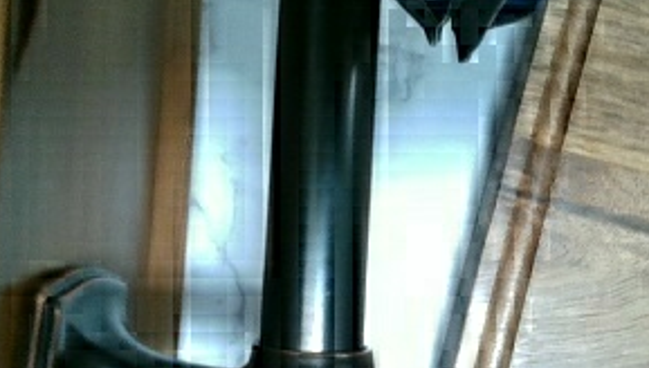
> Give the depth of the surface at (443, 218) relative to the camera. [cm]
Its depth is about 21.0 centimetres.
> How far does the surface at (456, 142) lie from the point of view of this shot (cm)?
Looks like 21.2 centimetres.
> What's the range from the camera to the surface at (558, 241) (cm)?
Close to 20.8 centimetres.
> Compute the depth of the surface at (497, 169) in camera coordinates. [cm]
I'd estimate 21.0 centimetres.
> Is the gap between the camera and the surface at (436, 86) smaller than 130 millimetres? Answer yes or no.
No
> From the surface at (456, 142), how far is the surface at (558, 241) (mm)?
I'd say 42 millimetres.
